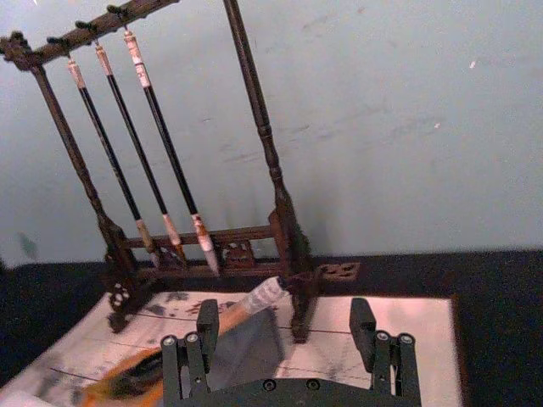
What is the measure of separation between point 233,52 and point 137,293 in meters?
0.341

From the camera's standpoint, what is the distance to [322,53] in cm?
36.2

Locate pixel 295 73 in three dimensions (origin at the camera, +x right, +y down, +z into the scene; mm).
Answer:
(30, -150, 382)

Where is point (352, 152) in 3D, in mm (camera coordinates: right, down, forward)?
(99, -61, 397)

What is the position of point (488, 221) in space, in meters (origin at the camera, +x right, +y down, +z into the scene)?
(0.245, 0.020, 0.370)

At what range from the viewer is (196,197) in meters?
0.520

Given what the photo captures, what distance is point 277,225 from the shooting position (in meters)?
0.336

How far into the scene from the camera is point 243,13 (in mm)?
374

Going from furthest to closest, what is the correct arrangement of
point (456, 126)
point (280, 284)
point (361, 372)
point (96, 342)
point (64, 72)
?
point (64, 72)
point (96, 342)
point (456, 126)
point (361, 372)
point (280, 284)

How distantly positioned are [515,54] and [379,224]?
0.718ft

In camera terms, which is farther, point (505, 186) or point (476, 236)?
point (476, 236)

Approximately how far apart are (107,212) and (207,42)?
1.230ft

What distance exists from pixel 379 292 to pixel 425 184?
134mm

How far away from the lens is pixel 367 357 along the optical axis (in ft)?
0.447

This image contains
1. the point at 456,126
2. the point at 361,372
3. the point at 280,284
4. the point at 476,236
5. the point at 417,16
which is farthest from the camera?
the point at 476,236

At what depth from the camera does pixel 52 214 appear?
0.695 metres

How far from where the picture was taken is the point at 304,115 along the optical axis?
0.400 meters

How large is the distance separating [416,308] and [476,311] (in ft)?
0.169

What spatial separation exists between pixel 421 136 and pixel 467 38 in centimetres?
9.9

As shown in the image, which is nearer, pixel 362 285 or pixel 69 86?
pixel 362 285

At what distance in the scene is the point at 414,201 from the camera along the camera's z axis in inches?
15.48

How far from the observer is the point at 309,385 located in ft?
0.327
